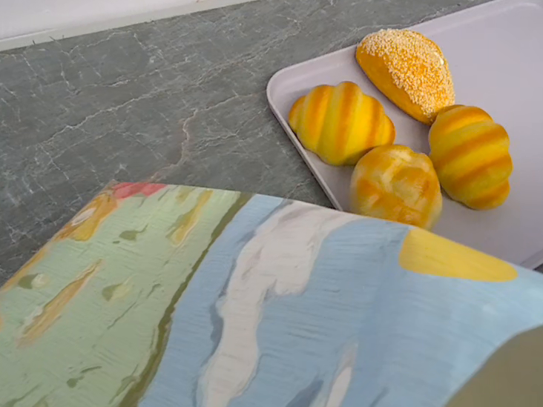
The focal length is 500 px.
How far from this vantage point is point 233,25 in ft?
1.765

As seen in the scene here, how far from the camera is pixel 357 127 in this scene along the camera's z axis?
41.1cm

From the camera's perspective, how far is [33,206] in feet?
1.361

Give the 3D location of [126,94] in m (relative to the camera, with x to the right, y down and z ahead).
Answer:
(-0.127, -0.092, 0.479)

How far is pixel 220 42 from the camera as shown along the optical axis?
522 millimetres

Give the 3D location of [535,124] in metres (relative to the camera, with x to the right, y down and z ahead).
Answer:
(0.265, -0.074, 0.472)

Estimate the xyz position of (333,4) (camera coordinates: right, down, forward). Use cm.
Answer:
(7.3, -20.9, 56.4)

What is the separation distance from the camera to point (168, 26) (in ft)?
1.744

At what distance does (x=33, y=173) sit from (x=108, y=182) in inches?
2.31

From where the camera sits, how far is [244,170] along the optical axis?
1.434 ft

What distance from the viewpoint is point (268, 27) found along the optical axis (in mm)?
538

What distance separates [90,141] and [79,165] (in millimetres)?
25

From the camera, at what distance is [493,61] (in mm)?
519

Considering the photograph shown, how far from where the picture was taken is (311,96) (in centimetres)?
43.2

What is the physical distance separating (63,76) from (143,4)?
0.118m

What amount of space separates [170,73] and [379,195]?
241mm

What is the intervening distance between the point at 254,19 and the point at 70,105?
7.95 inches

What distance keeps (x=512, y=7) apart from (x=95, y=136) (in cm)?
48.0
